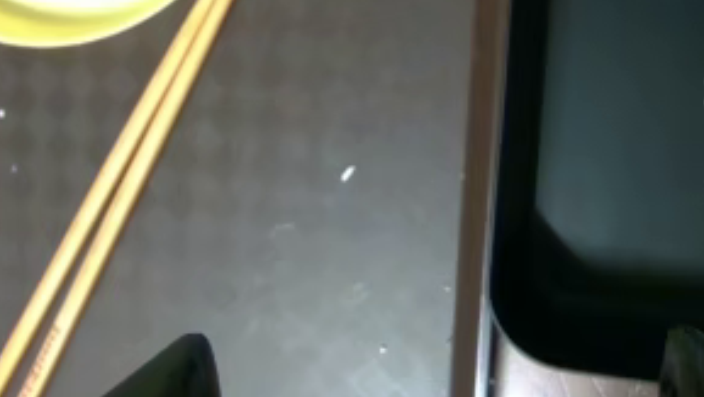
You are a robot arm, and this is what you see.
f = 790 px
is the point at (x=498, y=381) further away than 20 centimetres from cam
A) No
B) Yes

B

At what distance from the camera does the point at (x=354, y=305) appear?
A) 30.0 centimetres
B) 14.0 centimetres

A

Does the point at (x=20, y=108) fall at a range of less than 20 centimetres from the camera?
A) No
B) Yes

A

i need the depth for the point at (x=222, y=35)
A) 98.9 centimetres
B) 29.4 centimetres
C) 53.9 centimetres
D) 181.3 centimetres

B

